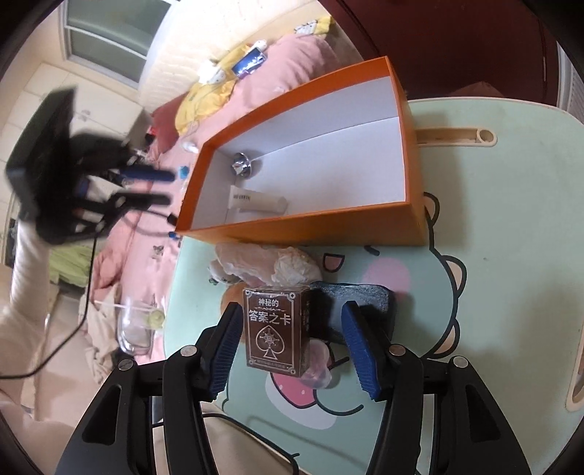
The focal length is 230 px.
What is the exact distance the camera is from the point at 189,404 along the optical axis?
4.9 centimetres

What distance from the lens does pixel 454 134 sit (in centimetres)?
13.9

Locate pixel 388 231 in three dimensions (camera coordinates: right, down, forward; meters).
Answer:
(0.059, -0.011, 0.130)

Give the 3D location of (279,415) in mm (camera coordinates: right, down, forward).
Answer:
(-14, 161, 173)

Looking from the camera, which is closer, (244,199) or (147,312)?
(244,199)

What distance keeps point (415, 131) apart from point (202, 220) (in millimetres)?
260

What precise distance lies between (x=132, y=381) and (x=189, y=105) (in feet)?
3.856

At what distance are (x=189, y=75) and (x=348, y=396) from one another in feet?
4.900

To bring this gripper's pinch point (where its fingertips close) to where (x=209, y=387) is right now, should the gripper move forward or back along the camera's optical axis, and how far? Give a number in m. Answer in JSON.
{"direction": "back", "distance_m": 0.066}

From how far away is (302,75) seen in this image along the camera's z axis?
18.75 inches

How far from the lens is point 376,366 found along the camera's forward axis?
6.8cm

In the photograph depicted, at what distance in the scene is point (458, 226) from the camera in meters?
0.126

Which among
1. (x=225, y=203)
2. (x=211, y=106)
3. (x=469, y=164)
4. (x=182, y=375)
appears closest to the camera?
(x=182, y=375)

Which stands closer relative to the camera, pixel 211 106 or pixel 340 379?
pixel 340 379

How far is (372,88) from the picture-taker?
14.7 cm

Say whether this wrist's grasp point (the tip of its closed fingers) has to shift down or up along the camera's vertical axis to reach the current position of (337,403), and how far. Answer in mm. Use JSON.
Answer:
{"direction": "down", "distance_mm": 87}

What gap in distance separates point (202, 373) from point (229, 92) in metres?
0.928

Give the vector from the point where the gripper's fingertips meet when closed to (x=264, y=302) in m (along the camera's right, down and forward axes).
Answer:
(-0.019, -0.003, 0.010)

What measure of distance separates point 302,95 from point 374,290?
0.176 meters

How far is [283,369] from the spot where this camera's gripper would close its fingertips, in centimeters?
4.4

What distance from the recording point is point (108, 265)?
1.178m

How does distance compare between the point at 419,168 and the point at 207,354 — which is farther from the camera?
the point at 419,168

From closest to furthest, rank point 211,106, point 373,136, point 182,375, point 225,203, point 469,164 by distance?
point 182,375, point 469,164, point 373,136, point 225,203, point 211,106

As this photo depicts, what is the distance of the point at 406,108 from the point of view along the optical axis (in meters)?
0.125

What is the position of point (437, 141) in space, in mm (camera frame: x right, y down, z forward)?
(125, -93, 148)

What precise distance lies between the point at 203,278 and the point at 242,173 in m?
0.159

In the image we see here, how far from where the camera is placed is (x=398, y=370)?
0.208 ft
